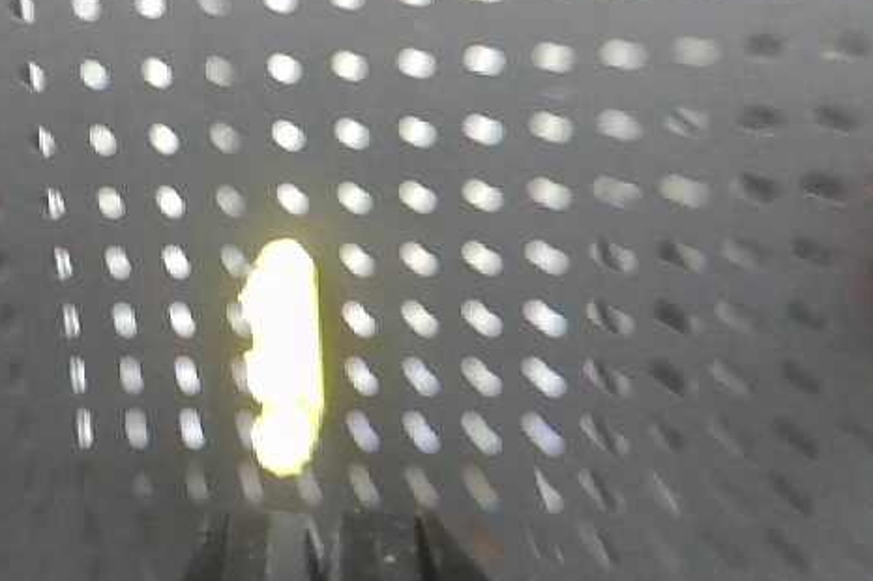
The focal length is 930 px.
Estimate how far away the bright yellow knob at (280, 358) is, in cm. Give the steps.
True span ≈ 5.9 cm
Edge pixels: (274, 241), (287, 477)
Span in pixels = √((287 − 274)² + (477 − 241)²) = 236 px
Distance = focal length × true span ÷ span in pixels = 930 × 5.9 ÷ 236 = 23.2 cm
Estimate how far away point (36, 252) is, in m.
0.244
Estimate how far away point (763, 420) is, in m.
0.233
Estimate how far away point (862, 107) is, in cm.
21.0
